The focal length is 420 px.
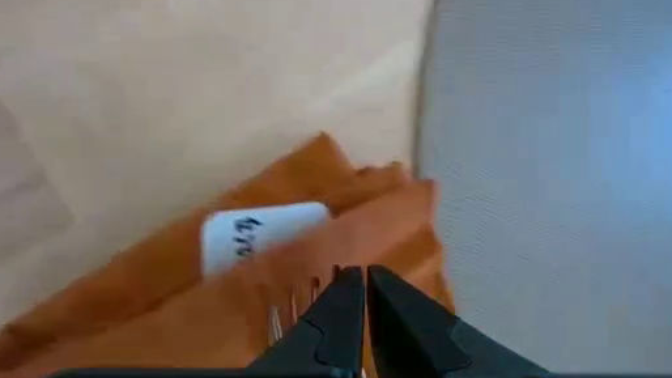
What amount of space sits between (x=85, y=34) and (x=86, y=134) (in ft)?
0.081

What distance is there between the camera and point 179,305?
0.089 metres

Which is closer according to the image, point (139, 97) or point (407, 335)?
point (407, 335)

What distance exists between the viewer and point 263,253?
9.7 centimetres

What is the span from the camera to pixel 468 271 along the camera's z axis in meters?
0.152

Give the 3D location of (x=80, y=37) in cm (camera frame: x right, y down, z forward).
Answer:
(-6.4, -3.8, 10.3)

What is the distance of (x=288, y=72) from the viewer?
125 mm

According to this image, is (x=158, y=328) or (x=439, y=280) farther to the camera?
(x=439, y=280)

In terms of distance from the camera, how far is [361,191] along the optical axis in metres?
0.120

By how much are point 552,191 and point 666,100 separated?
0.076m

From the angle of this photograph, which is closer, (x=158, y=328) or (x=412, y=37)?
(x=158, y=328)

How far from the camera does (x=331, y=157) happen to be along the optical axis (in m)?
0.123

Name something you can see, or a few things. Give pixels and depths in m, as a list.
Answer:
- white label (263, 233): 0.102 m

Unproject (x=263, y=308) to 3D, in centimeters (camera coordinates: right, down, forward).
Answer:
(-1.7, 2.8, 9.7)

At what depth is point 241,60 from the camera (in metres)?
0.119

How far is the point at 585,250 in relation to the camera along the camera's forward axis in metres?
0.176

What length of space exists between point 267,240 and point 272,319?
19 mm

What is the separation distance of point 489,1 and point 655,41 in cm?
8.9
